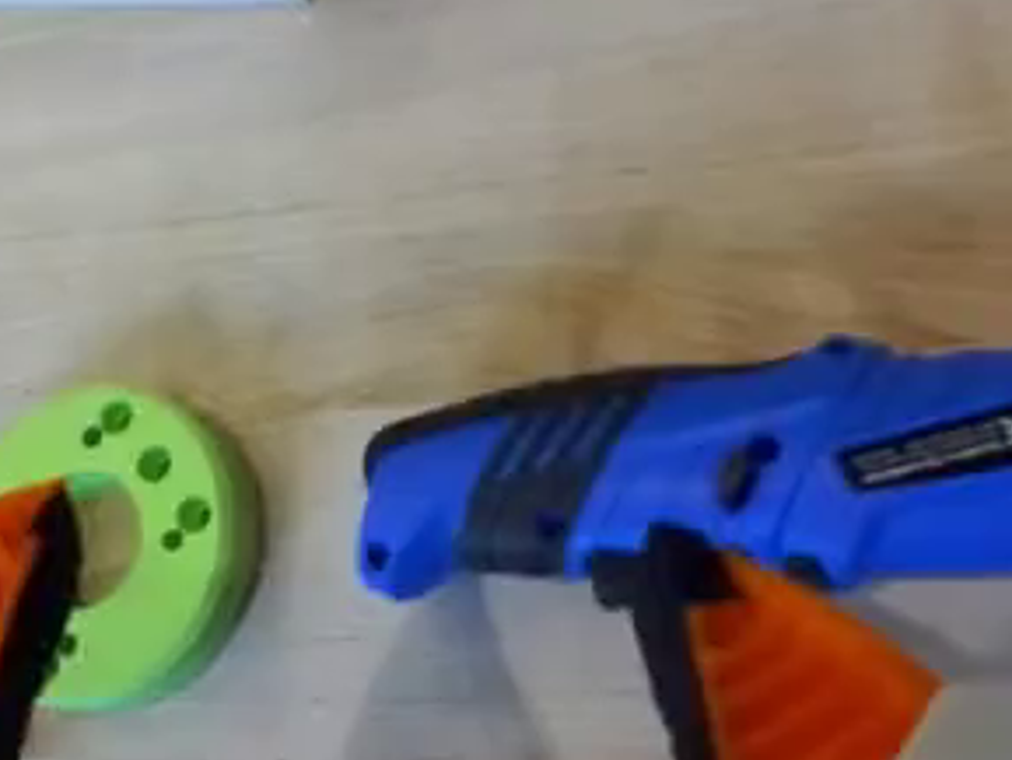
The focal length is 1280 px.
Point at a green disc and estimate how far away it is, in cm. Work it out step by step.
Location: (113, 439)
Opposite edges: (75, 394), (182, 683)
Apparent size = √((182 − 75)² + (683 − 394)²) = 308 px
Real size ≈ 8.6 cm
Distance = focal length × real size / apparent size = 1280 × 8.6 / 308 = 35.7 cm
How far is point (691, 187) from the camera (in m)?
0.323
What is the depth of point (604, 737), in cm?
29.9
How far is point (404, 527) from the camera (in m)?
0.294
